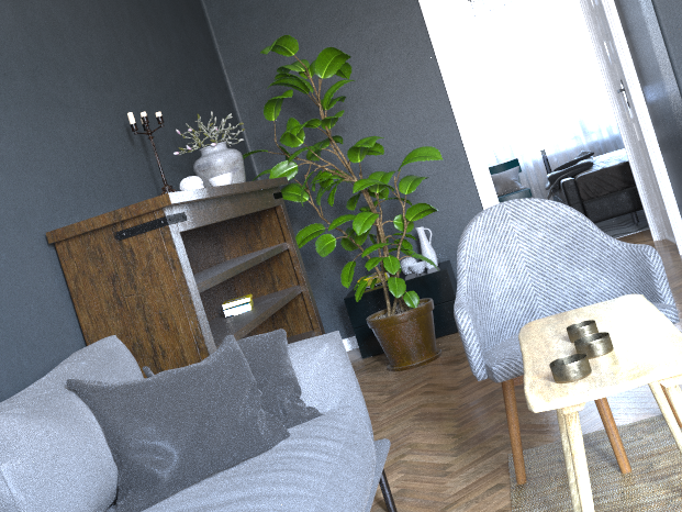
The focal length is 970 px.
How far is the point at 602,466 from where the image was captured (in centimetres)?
290

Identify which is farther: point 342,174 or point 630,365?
point 342,174

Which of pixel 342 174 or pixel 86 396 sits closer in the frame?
pixel 86 396

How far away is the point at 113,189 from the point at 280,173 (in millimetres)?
1455

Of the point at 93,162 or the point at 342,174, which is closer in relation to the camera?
the point at 93,162

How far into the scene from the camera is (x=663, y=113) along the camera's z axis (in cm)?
552

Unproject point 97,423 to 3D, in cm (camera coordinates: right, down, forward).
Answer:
(-59, 41, 239)

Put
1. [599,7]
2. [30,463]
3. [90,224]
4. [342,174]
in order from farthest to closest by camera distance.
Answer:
[599,7]
[342,174]
[90,224]
[30,463]

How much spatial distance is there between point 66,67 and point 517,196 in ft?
22.5

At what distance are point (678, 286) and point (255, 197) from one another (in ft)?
7.62

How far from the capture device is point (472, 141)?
6.17 m

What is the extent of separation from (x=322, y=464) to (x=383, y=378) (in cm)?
278

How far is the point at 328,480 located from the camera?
233cm

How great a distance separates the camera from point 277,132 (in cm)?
639

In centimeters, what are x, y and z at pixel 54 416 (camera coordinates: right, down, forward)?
(-66, 37, 227)

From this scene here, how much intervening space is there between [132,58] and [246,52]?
1.76 meters

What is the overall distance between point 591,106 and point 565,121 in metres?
0.32

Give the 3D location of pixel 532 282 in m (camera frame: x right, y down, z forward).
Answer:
(0.62, 0.09, 3.16)

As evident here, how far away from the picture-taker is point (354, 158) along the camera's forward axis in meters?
5.24

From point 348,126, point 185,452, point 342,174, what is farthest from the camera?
point 348,126

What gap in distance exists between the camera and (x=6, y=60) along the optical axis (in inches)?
133

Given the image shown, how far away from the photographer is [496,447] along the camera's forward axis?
11.2ft

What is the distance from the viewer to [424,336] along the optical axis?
5.20 metres
